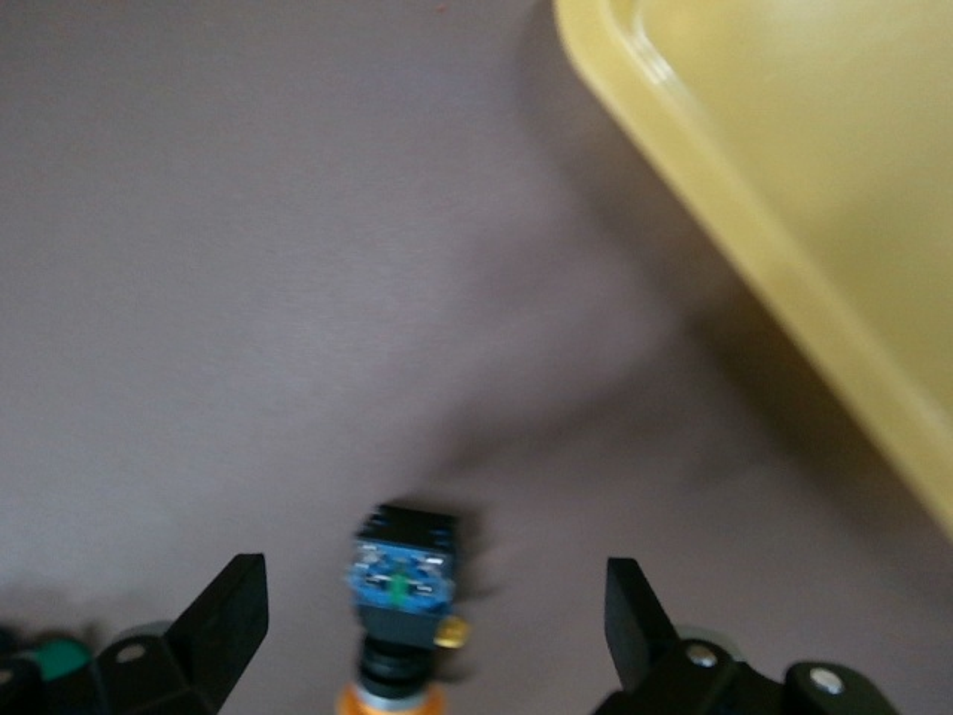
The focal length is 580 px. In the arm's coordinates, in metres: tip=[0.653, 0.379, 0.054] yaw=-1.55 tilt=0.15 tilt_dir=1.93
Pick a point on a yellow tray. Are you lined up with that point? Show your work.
Yellow tray: pixel (795, 118)
Where the gripper would land: (471, 491)
Gap right in the image ≈ 0.107 m
Gap up in the image ≈ 0.130 m
Image right, in the arm's axes = (cos(yaw), sin(yaw)) = (cos(-1.55), sin(-1.55)) = (0.021, -1.000)
Image up, in the arm's axes = (-sin(yaw), cos(yaw)) = (1.000, 0.021)
Move = gap right × image right + gap up × image up = 0.107 × (0.021, -1.000) + 0.130 × (1.000, 0.021) = (0.132, -0.104) m
Goal = tip + move = (0.653, 0.379) + (0.132, -0.104) = (0.785, 0.275) m
Distance to move = √(0.132² + (-0.104)²) = 0.168 m
Lined up (within 0.02 m)? 0.168 ≥ 0.02, so no
